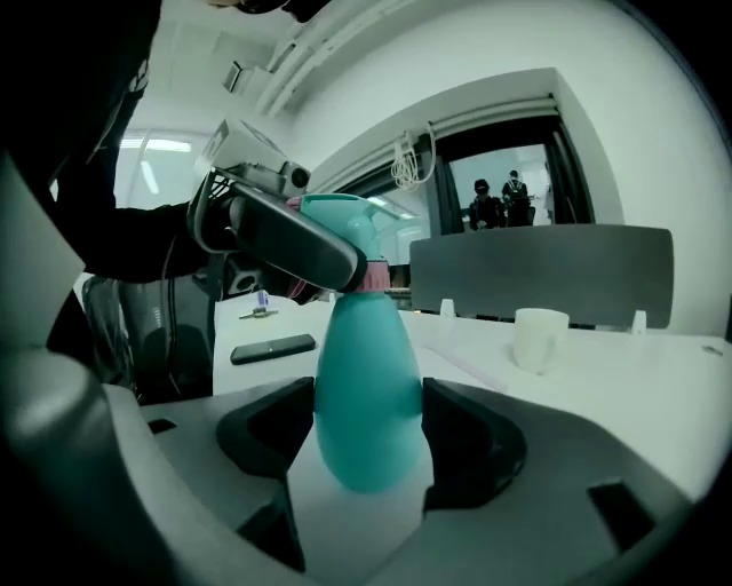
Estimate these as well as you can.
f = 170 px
Which object lies further away from the lens, the spot at pixel (420, 355) or the spot at pixel (352, 396)? Tell me briefly. The spot at pixel (420, 355) is the farther one.
How distant is the spot at pixel (456, 330) from the teal spray bottle at (367, 389), in millimetres? Tell me briefly. Just about 388 mm.
Report the depth value at the spot at pixel (359, 443). Report lengths in millimetres. Tell me briefly. Depth: 68 mm.
what is distance of the teal spray bottle at (367, 389) to the camera
Report lengths in millimetres. Tell me briefly. It's about 72 mm away.
farther from camera: the spot at pixel (373, 361) than the spot at pixel (427, 177)? Reply YES or NO. NO.
Tell me the distance between the camera and the spot at pixel (364, 172). Report lengths in millimetres. Tell me briefly. 1075 mm from the camera.
How far into the scene is the spot at pixel (456, 330), counting from the camera, in millimetres? Tell me briefly. I'd estimate 390 mm.
What's the 3D distance the spot at pixel (352, 396) to the spot at pixel (420, 355), in millimetres? Tell me briefly. They're about 243 mm apart.
